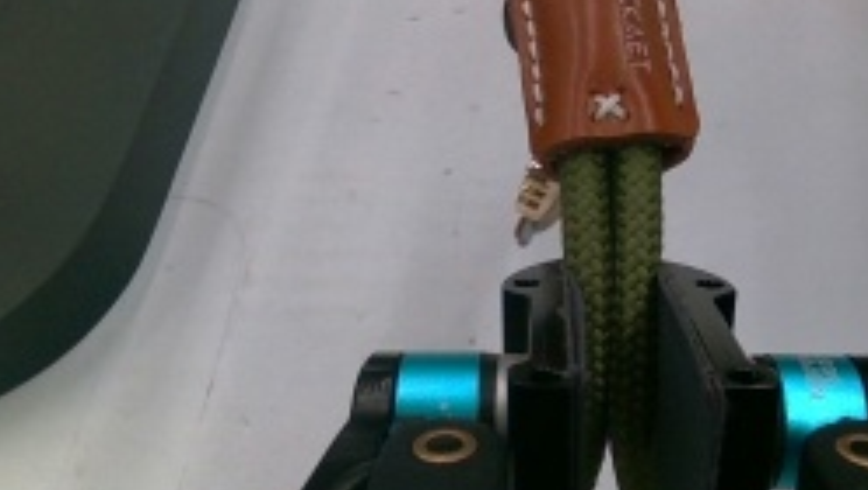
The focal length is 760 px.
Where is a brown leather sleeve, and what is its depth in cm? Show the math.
Pixel: (593, 8)
Endpoints: (523, 66), (681, 37)
Size in pixels = √((681 - 523)² + (66 - 37)²) = 161 px
Physical size ≈ 2.0 cm
Distance from the camera = focal length × physical size / size in pixels = 760 × 2.0 / 161 = 9.4 cm
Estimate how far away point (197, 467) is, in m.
0.23
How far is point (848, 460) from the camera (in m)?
0.07
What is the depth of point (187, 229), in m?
0.27
